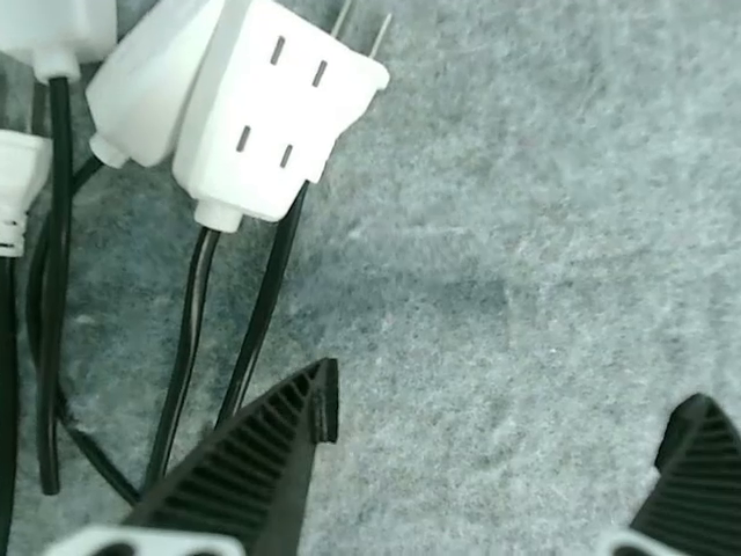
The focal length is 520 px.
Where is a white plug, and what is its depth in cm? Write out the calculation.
Location: (281, 87)
Edge pixels: (236, 231), (313, 25)
Size in pixels = sqrt((313 - 236)^2 + (231 - 25)^2) = 220 px
Actual size ≈ 5.7 cm
Distance = focal length * actual size / size in pixels = 520 * 5.7 / 220 = 13.5 cm
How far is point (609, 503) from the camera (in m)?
0.160
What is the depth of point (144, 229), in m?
0.165
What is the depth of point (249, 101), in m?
0.130
